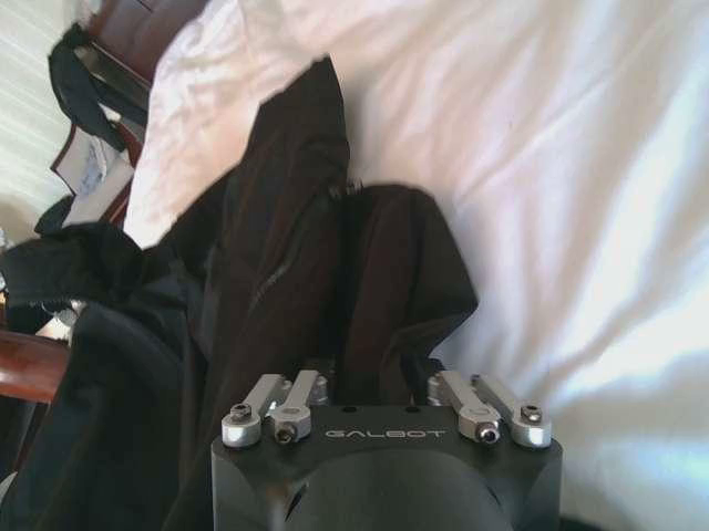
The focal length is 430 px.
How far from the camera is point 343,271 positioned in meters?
0.276

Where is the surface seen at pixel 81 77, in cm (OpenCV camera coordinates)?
(-148.1, -106.0, 237.8)

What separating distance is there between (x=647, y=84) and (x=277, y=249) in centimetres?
22.2

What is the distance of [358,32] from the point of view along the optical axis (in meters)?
0.476

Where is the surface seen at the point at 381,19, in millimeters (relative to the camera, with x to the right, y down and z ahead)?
(34, -263, 453)

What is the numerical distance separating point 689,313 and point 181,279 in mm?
356

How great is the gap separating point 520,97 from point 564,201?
89 millimetres

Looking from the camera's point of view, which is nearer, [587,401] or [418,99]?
[587,401]

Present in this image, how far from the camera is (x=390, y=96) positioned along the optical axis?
1.232 ft

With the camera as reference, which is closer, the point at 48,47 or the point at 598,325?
the point at 598,325

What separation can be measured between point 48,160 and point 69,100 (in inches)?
47.95

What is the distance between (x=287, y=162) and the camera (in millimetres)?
357

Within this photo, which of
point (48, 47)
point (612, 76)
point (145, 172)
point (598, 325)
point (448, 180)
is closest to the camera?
point (598, 325)

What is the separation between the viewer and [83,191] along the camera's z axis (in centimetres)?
322.4

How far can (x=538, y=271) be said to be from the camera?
21.8 centimetres

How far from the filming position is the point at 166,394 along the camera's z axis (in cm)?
34.6

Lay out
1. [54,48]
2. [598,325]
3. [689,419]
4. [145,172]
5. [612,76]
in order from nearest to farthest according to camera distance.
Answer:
1. [689,419]
2. [598,325]
3. [612,76]
4. [145,172]
5. [54,48]

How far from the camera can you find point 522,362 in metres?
0.205

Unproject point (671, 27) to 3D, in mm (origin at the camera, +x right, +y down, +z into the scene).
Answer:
(165, -124, 220)

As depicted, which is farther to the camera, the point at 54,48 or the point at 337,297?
the point at 54,48

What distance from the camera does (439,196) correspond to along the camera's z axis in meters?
0.289

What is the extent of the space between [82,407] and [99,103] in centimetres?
268.4

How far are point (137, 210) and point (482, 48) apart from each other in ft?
2.139
